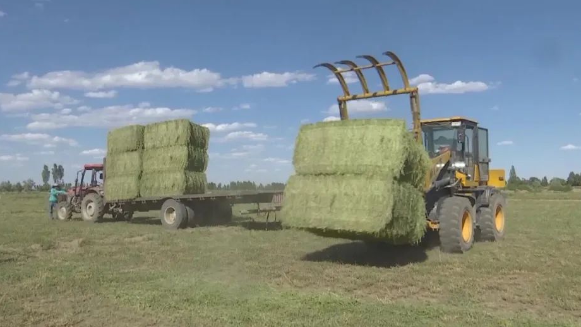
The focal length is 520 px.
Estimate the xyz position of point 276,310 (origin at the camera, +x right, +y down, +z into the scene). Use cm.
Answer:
(-16, 162, 582)

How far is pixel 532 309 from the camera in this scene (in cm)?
592

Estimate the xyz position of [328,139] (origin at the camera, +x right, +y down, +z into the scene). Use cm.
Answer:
(61, -40, 856)

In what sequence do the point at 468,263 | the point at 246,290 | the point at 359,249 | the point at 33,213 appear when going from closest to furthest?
the point at 246,290
the point at 468,263
the point at 359,249
the point at 33,213

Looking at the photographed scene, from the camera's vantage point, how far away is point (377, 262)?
8.99 m

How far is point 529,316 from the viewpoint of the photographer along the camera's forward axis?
557 centimetres

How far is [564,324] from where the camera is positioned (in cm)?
517

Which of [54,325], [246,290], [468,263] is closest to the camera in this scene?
[54,325]

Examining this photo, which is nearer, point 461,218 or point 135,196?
point 461,218

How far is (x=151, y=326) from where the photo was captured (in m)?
5.34

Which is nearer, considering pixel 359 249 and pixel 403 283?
pixel 403 283

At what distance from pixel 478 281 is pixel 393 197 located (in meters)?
1.64

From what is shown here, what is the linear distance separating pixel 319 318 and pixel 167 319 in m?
1.60

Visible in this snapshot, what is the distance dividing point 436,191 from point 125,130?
11648mm

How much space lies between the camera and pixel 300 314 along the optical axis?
567 centimetres

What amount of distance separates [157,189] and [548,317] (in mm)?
13530

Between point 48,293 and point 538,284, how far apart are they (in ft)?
21.3

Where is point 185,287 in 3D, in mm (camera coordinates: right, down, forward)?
(-1407, 1660, 7039)

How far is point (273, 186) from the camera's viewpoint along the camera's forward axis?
1926 cm

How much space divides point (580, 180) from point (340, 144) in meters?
81.8

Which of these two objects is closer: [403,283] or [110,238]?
[403,283]

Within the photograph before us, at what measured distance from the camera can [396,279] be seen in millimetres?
7483

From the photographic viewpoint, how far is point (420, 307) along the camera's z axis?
586 cm
